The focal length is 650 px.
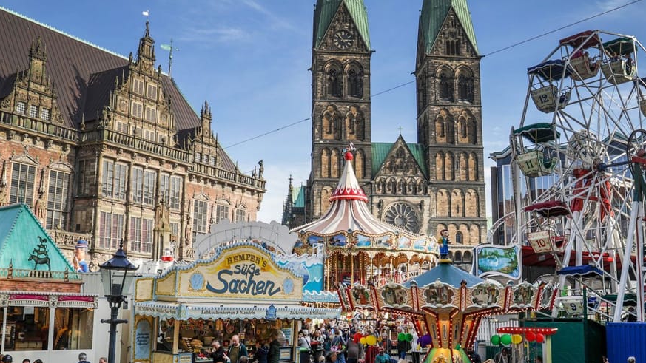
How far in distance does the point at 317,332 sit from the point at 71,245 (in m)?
18.9

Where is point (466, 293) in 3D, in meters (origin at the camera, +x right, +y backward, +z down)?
(2.92, -13.07, 2.29)

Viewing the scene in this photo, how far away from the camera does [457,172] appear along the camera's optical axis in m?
71.4

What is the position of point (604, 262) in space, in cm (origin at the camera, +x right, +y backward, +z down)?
(1459, -3335, 419)

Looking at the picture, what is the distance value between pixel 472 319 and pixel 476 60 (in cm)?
6435

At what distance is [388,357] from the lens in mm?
19521

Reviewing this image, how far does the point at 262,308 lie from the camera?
743 inches

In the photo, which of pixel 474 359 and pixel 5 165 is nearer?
pixel 474 359

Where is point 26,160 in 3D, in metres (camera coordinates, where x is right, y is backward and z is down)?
(-17.21, -38.11, -1.22)

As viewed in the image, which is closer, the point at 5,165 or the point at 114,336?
the point at 114,336

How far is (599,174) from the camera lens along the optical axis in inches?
1067

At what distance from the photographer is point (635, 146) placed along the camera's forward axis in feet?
80.9

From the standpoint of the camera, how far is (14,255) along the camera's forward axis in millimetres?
18330

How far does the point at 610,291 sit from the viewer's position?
30.7m

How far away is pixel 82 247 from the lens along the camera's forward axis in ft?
101

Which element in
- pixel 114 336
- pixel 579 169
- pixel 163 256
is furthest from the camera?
pixel 163 256

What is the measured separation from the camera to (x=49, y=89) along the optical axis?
40087mm

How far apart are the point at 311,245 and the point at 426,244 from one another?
6.13 meters

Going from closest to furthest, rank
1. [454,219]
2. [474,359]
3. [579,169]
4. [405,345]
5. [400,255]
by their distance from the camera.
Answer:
[474,359]
[405,345]
[579,169]
[400,255]
[454,219]

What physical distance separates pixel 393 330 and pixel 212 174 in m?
25.9

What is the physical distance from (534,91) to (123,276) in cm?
2474

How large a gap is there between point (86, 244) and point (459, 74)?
52327 mm

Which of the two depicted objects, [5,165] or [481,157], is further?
[481,157]
